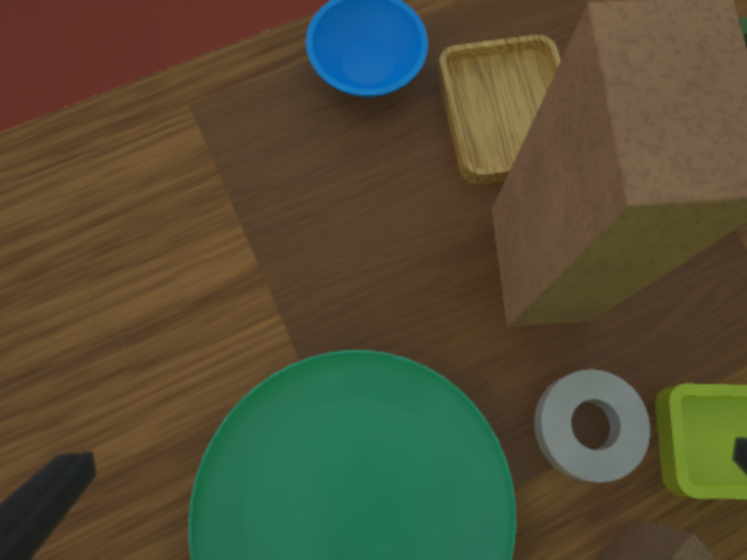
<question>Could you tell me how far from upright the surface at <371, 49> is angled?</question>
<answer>90 deg</answer>
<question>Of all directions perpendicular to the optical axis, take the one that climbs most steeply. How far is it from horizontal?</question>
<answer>16 deg</answer>
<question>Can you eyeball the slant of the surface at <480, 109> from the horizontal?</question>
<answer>0 deg</answer>
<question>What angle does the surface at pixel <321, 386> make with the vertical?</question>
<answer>69 deg</answer>
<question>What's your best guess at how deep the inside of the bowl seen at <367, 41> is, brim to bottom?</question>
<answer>23 mm</answer>
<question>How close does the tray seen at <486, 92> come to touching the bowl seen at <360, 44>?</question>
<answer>13 mm</answer>
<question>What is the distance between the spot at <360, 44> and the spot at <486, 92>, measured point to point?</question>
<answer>104 mm</answer>
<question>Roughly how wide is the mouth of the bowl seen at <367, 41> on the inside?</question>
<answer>79 mm</answer>
